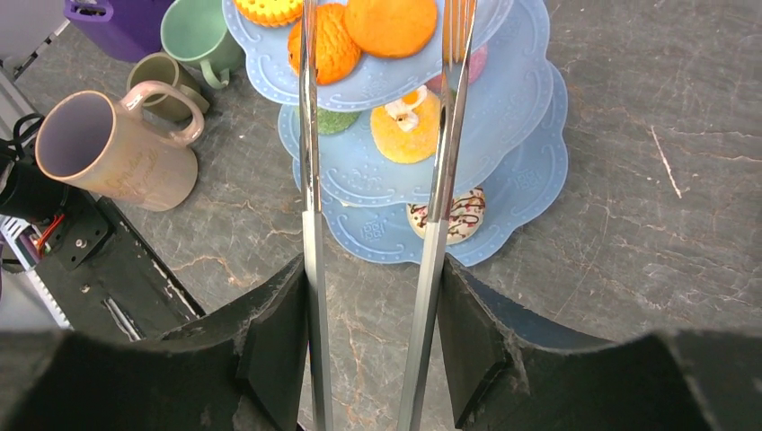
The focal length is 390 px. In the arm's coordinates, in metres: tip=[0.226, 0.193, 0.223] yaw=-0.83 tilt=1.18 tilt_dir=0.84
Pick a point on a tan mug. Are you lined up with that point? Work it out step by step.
Tan mug: pixel (104, 152)
Going straight down, the gripper lands at: (429, 299)
Gap right in the image ≈ -0.261 m
Gap up in the image ≈ 0.118 m
Image right, in the arm's axes = (cos(yaw), sin(yaw)) = (cos(-0.83), sin(-0.83)) = (0.675, -0.738)
Image up, in the arm's axes = (-sin(yaw), cos(yaw)) = (0.738, 0.675)
Move = gap right × image right + gap up × image up = -0.261 × (0.675, -0.738) + 0.118 × (0.738, 0.675) = (-0.089, 0.272) m
Target = tip + move = (0.226, 0.193) + (-0.089, 0.272) = (0.137, 0.465) m
Length of the move = √((-0.089)² + 0.272²) = 0.286 m
Lined up (within 0.02 m)? 0.286 ≥ 0.02, so no
